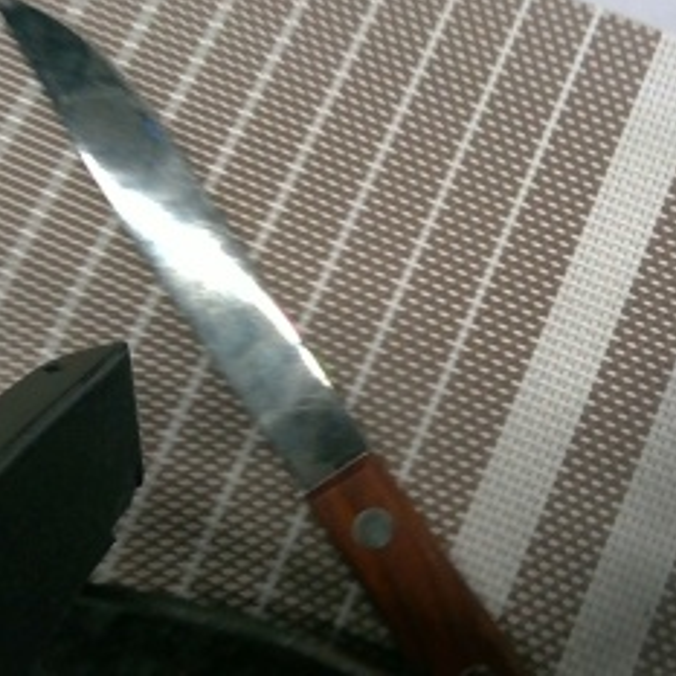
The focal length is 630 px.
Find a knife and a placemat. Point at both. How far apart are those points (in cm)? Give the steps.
Knife: at (448, 636), depth ≈ 9.6 cm
Placemat: at (546, 204), depth ≈ 10.9 cm
Difference in the image plane ≈ 7.1 cm
Depth difference = 10.9 - 9.6 = 1.3 cm
Straight-line distance = √(difference in the image plane² + depth difference²) = √(7.1² + 1.3²) = 7.2 cm
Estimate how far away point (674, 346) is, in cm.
10.5
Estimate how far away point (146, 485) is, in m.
0.104
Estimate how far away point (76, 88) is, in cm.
11.3
